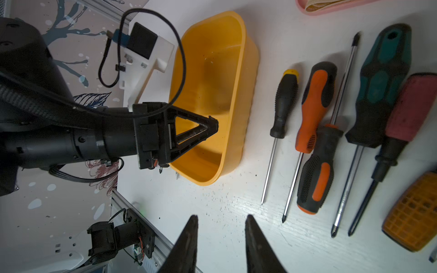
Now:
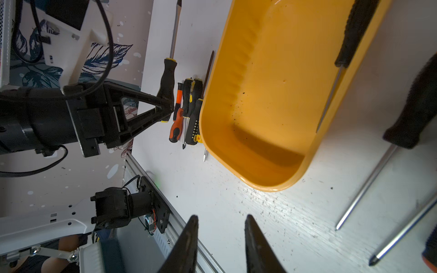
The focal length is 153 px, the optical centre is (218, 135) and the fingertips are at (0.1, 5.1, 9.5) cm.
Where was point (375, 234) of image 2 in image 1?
[282, 199]
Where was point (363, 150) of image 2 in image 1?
[265, 145]
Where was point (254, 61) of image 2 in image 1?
[200, 96]
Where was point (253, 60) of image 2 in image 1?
[199, 95]
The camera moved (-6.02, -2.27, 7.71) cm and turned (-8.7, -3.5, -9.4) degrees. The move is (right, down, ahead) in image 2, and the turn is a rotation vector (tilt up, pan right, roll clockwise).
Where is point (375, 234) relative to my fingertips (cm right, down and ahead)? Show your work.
Match in image 1: (282, 199)
Lens distortion: small
With the camera's turn undone = (282, 199) rotated by (8.7, 3.5, 9.4) degrees = (280, 184)
Disparity in x = 280 - 375 = -95 px
Pixels from centre = 280 - 218 = 62 px
Depth = (focal length * move right - pixels from centre * move ahead) / disparity = (153 * (-6.02) - 62 * 7.71) / (-95) = (-921.06 - 478.02) / (-95) = -1399.08 / (-95) = 14.7 cm
Right of the camera: about 15.1 cm
Down from the camera: about 8.9 cm
Offset = (right, down, depth) - fingertips = (15.1, 8.9, 14.7) - (0.1, 5.1, 9.5) = (15.0, 3.8, 5.2) cm
Is that point where the fingertips would close? no
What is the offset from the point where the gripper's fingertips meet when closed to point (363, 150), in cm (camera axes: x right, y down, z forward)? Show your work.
Match in image 1: (265, 145)
Lens distortion: small
With the camera's turn undone = (265, 145) rotated by (8.7, 3.5, 9.4) degrees = (275, 130)
Disparity in x = 275 - 363 = -88 px
Pixels from centre = 275 - 218 = 57 px
Depth = (focal length * move right - pixels from centre * move ahead) / disparity = (153 * (-6.02) - 57 * 7.71) / (-88) = (-921.06 - 439.47) / (-88) = -1360.53 / (-88) = 15.5 cm
Right of the camera = (x - centre x) * depth / focal length = (363 - 218) * 15.5 / 153 = 14.7 cm
Down from the camera = (y - centre y) * depth / focal length = (150 - 135) * 15.5 / 153 = 1.5 cm
Offset = (right, down, depth) - fingertips = (14.7, 1.5, 15.5) - (0.1, 5.1, 9.5) = (14.6, -3.6, 6.0) cm
Is that point where the fingertips would close? no
